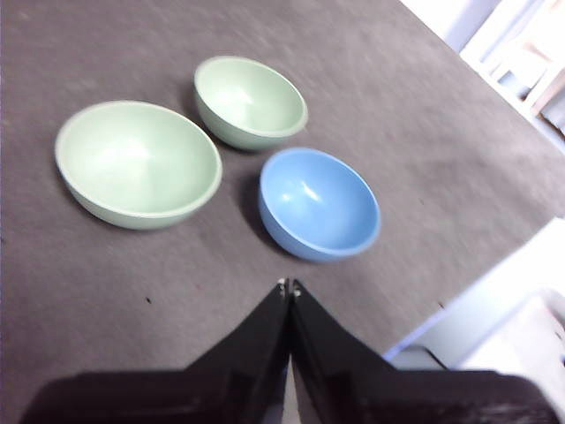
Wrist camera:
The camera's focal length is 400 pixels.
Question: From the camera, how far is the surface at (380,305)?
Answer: Its depth is about 17.1 inches.

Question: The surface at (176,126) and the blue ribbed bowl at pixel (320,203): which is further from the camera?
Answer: The blue ribbed bowl at pixel (320,203) is more distant.

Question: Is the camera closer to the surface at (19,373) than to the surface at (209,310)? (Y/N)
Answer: Y

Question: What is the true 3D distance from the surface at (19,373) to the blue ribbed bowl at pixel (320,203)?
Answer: roughly 12.9 inches

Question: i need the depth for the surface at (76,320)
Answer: 12.2 inches from the camera.

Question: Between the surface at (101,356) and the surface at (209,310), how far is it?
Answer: Just about 3.6 inches.

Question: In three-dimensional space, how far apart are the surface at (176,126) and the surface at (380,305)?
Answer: Somewhere around 11.3 inches.

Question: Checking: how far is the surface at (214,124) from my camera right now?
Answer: I'd estimate 18.0 inches.

